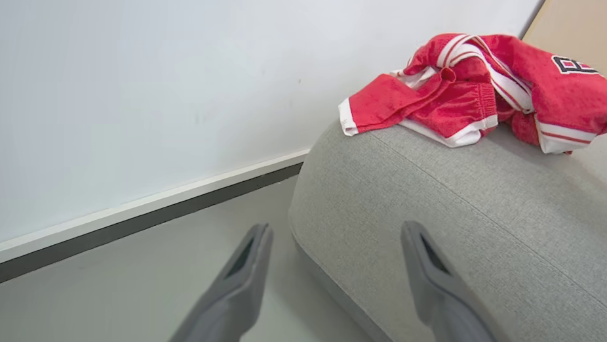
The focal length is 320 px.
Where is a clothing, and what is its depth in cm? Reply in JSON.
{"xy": [469, 87], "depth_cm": 37.5}
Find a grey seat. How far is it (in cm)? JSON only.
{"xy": [533, 232], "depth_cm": 32.4}
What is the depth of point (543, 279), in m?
0.308
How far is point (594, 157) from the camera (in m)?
0.439
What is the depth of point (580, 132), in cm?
35.5
